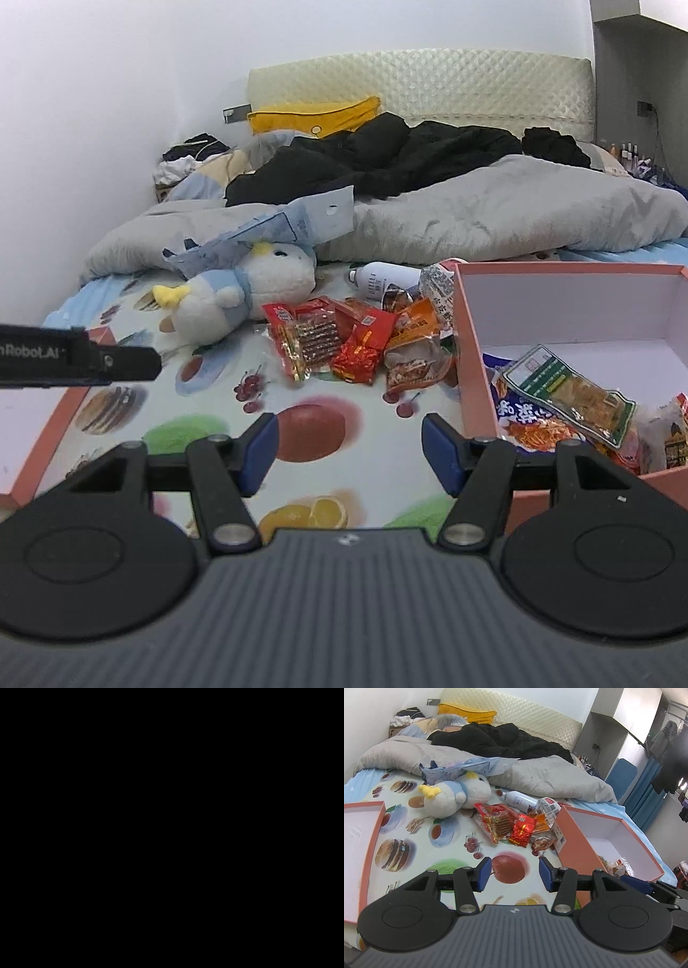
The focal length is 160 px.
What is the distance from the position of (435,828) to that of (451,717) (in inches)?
48.19

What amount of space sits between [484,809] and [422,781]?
1.037 feet

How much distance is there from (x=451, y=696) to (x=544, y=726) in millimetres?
1219

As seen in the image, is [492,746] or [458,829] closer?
[458,829]

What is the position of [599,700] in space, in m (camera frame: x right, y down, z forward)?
(1.111, -1.635, 1.443)

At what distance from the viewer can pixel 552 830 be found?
51.5cm

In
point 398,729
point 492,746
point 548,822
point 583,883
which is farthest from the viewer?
point 398,729

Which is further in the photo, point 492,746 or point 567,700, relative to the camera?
point 567,700

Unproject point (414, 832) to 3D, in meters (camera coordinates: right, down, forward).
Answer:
(-0.265, 0.024, 0.360)

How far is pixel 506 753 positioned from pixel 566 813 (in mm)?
467

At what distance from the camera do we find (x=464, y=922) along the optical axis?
50 mm

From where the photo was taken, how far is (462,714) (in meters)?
1.386

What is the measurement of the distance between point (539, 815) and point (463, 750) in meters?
0.503

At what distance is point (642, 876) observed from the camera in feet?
1.432

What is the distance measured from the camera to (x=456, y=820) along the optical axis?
0.452 meters

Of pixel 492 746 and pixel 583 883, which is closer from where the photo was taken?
pixel 583 883

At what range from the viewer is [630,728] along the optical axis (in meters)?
1.391

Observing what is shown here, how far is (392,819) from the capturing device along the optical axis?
0.358 m

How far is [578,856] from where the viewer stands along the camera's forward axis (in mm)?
381

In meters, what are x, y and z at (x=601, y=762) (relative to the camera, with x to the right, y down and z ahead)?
(1.229, -0.879, 1.961)

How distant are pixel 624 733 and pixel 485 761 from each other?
2088mm

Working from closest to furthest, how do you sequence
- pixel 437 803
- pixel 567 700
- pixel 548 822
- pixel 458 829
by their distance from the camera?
1. pixel 437 803
2. pixel 458 829
3. pixel 548 822
4. pixel 567 700

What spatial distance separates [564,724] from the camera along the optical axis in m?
1.753
